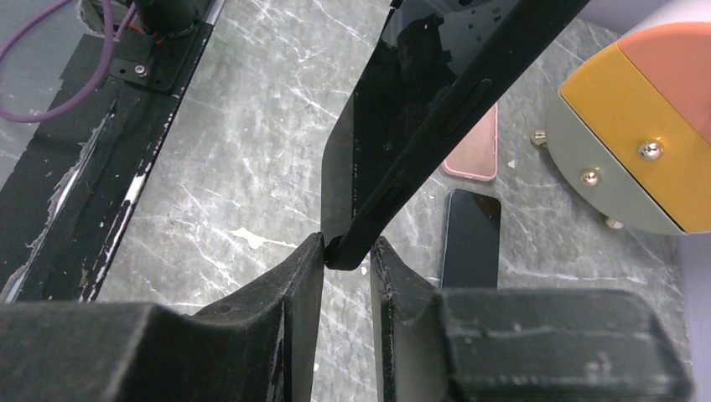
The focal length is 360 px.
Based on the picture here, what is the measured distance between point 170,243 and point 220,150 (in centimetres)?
11.7

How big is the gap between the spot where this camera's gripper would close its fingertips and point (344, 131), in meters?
0.051

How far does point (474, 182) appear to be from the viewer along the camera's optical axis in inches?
18.96

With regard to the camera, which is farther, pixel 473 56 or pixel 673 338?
pixel 673 338

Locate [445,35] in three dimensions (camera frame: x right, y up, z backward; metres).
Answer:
(0.022, 0.043, -0.095)

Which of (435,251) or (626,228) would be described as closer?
(435,251)

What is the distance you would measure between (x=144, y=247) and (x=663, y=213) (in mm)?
573

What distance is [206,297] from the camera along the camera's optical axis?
37.1 cm

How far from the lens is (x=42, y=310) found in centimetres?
3.4

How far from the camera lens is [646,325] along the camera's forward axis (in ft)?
0.108

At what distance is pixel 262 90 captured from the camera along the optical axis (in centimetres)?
45.7

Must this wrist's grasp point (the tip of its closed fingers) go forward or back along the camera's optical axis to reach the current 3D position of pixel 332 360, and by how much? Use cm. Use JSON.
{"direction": "forward", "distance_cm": 22.9}

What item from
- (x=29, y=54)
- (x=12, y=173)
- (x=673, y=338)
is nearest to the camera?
(x=12, y=173)

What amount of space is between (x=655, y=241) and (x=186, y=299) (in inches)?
24.40

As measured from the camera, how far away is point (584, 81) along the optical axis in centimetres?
40.1

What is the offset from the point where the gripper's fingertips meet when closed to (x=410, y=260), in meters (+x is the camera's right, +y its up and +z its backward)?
(0.063, -0.053, -0.281)

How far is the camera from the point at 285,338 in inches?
3.09

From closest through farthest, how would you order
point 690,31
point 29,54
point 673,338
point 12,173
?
1. point 690,31
2. point 12,173
3. point 29,54
4. point 673,338

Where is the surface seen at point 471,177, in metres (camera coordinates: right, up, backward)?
(0.143, 0.029, -0.476)

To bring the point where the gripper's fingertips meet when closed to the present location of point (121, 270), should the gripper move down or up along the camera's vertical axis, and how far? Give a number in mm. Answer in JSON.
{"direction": "down", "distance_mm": 53}

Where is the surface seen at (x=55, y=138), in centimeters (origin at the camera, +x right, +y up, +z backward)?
(-32.5, 6.5, -38.2)

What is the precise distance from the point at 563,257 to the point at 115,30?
0.622 metres

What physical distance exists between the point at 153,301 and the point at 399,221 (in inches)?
10.89

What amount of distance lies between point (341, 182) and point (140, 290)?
1.041 feet

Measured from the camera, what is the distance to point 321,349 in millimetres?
379

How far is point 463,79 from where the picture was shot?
0.268ft
